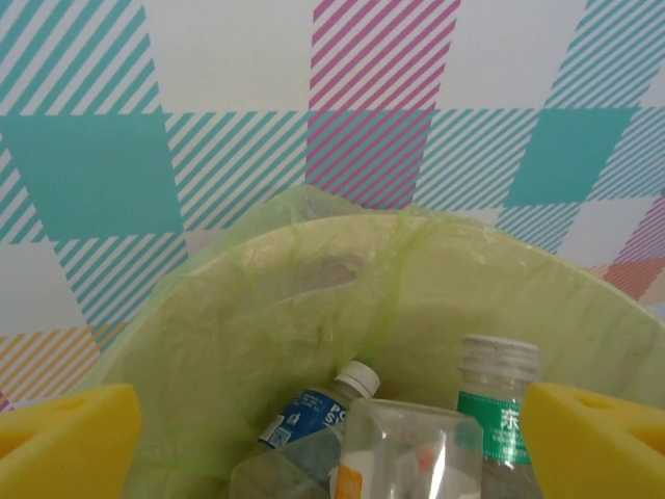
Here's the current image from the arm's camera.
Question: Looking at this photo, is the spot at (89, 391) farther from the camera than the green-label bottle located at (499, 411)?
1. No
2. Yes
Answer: 1

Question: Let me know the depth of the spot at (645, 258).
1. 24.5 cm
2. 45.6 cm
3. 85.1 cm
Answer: 2

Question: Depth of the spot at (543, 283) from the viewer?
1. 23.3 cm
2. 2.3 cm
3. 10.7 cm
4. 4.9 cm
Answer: 1

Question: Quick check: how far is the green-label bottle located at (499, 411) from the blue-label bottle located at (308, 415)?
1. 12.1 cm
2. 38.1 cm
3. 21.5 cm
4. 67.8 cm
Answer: 1

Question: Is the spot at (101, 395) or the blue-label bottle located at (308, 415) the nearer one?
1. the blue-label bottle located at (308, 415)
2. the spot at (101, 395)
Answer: 2

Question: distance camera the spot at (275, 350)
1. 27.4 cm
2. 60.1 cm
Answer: 1

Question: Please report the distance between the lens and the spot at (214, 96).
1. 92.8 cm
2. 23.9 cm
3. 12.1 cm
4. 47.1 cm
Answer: 2

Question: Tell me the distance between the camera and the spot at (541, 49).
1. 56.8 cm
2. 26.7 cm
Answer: 2

